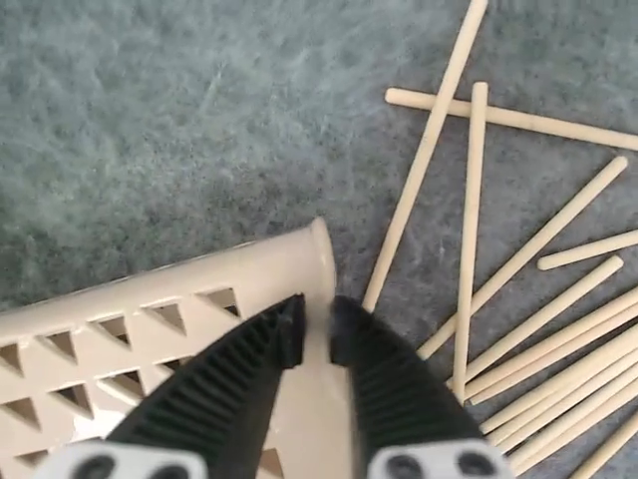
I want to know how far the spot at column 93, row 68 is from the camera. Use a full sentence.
From the lens, the spot at column 93, row 68 is about 17 centimeters away.
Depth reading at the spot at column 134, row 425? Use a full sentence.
The distance between the camera and the spot at column 134, row 425 comes out to 8 centimeters.
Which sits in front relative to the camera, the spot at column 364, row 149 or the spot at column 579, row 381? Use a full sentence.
In this photo, of the spot at column 364, row 149 and the spot at column 579, row 381, the one closer to the camera is the spot at column 364, row 149.
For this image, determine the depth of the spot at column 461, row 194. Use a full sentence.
The depth at the spot at column 461, row 194 is 18 centimeters.
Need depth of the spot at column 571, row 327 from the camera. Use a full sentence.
The distance between the camera and the spot at column 571, row 327 comes out to 20 centimeters.
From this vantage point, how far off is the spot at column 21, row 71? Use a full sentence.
From the viewpoint of this photo, the spot at column 21, row 71 is 17 centimeters away.
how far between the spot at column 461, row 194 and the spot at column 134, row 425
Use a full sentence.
The spot at column 461, row 194 and the spot at column 134, row 425 are 14 centimeters apart.
